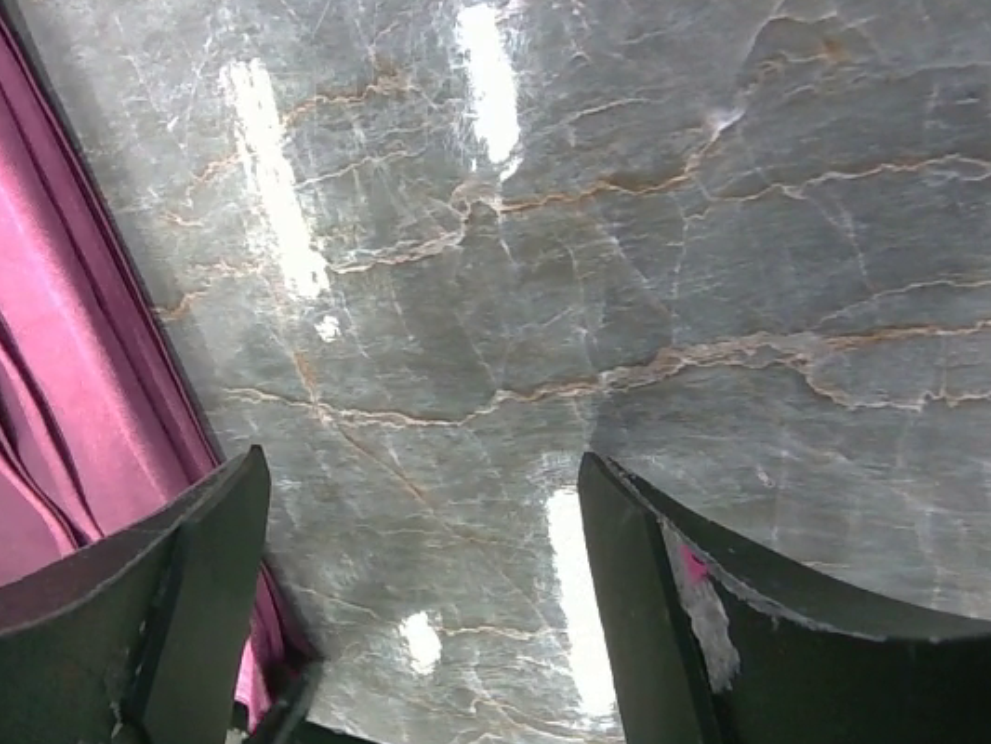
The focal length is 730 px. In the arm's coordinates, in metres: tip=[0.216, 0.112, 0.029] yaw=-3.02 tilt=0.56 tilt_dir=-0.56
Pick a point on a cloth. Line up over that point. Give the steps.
Cloth: at (12, 384)
Going straight down, the gripper lands at: (460, 421)
Gap right in the image ≈ -0.147 m
Gap up in the image ≈ -0.023 m, after correcting for the viewing angle (in raw pixels, the point is above the landing spot)
Image right, in the arm's axes = (cos(yaw), sin(yaw)) = (cos(-3.02), sin(-3.02)) = (-0.993, -0.121)
Image up, in the arm's axes = (-sin(yaw), cos(yaw)) = (0.121, -0.993)
Move = gap right × image right + gap up × image up = -0.147 × (-0.993, -0.121) + (-0.023) × (0.121, -0.993) = (0.143, 0.041) m
New position = tip + move = (0.216, 0.112) + (0.143, 0.041) = (0.359, 0.153) m
Length of the move = √(0.143² + 0.041²) = 0.149 m
Lined up to begin with (within 0.02 m)? 0.149 ≥ 0.02, so no
